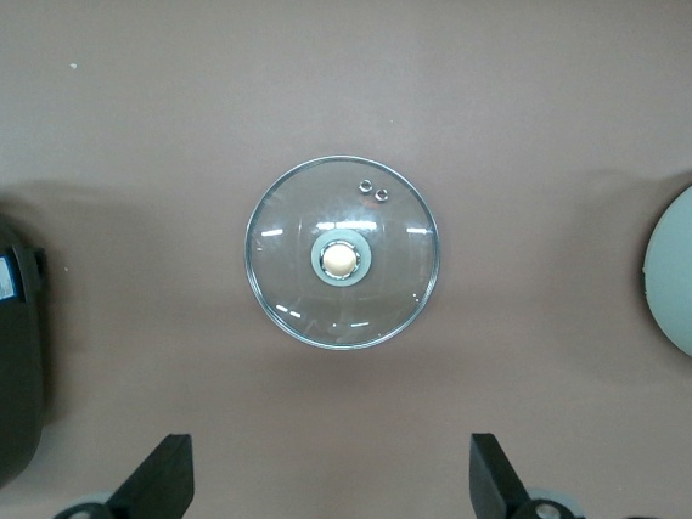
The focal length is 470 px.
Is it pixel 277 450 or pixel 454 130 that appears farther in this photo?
pixel 277 450

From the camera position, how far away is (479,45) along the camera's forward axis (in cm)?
54.5

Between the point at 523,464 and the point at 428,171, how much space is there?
40.4 cm

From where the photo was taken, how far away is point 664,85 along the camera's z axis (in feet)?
1.780

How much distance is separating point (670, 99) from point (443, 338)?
0.395 metres

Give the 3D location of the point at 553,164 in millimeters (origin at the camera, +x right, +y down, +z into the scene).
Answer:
(251, -115, 560)

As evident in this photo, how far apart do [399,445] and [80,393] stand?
1.386 ft

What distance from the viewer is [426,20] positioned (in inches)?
21.41

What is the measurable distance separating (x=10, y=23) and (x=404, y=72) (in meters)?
0.461

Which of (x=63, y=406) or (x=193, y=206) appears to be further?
(x=63, y=406)

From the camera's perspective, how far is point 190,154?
22.62 inches

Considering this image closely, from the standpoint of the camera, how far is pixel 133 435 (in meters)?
0.625

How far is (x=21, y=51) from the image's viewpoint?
0.566 meters

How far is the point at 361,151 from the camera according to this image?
566 millimetres

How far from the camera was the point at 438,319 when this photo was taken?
1.933 ft

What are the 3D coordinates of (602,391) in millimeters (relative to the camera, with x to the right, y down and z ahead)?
(333, 172, 593)

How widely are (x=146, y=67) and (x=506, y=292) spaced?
511 mm

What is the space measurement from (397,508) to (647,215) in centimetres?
49.6

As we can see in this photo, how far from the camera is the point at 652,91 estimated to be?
0.544 meters

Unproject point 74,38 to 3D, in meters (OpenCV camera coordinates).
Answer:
(-0.317, -0.259, 0.561)

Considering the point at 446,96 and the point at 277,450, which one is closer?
the point at 446,96
